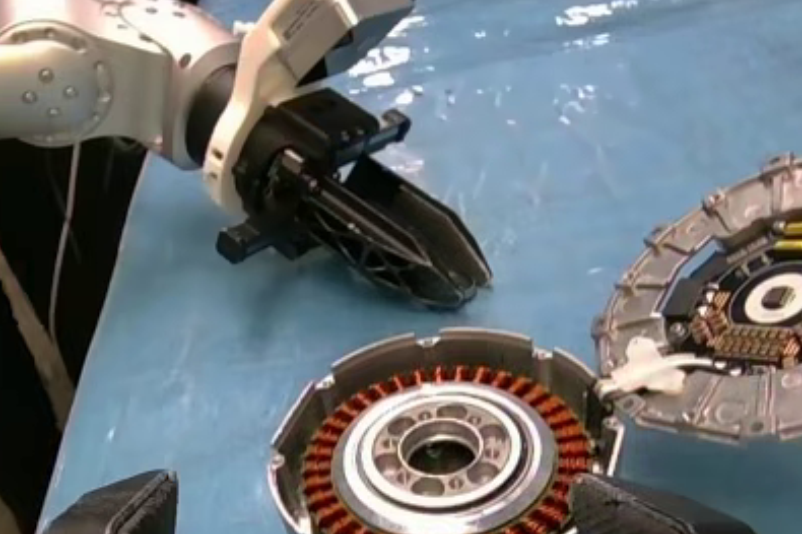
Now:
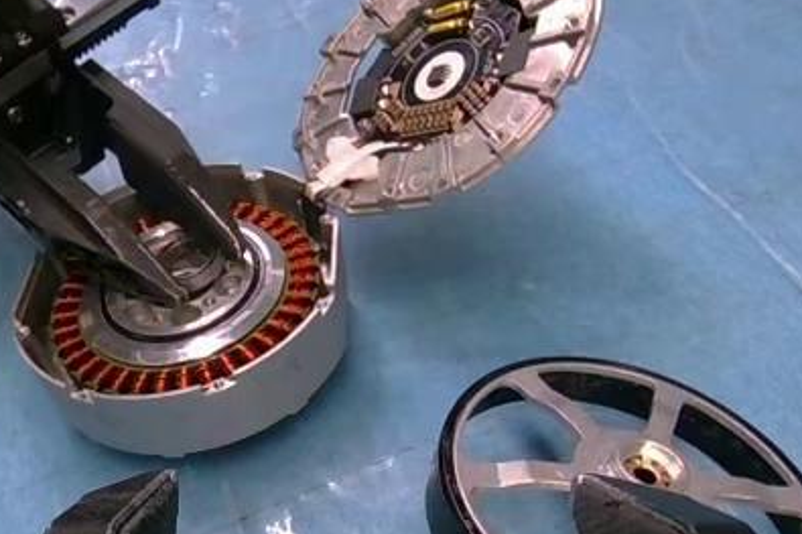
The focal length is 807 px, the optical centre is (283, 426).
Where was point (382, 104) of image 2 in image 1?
[703, 312]
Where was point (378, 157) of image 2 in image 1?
[685, 372]
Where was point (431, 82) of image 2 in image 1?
[767, 302]
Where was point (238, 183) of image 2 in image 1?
[524, 358]
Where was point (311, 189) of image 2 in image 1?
[601, 387]
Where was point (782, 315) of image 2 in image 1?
out of view
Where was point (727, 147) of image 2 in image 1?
out of view
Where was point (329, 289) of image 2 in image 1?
hidden
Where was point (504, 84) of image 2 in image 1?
out of view
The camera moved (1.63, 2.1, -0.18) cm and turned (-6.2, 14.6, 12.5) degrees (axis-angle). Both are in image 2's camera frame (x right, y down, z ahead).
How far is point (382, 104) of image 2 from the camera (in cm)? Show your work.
Same point in image 1: (703, 312)
Lens distortion: small
Corrected for the turn = (703, 312) rotated by (6.2, -14.6, -12.5) degrees = (436, 173)
Shift in y = 173 − 104 = 69 px
Pixels from centre = 173 − 426 = -253 px
Depth = (focal length × move down − pixels from centre × move ahead) / shift = (807 × 2.1 − (-253) × (-0.18)) / 69 = (1694.7 − 45.54) / 69 = 1649.16 / 69 = 23.9 cm
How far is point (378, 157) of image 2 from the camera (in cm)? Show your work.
Same point in image 1: (685, 372)
Lens distortion: small
Corrected for the turn = (685, 372) rotated by (6.2, -14.6, -12.5) degrees = (430, 233)
Shift in y = 233 − 157 = 76 px
Pixels from centre = 233 − 426 = -193 px
Depth = (focal length × move down − pixels from centre × move ahead) / shift = (807 × 2.1 − (-193) × (-0.18)) / 76 = (1694.7 − 34.74) / 76 = 1659.96 / 76 = 21.8 cm
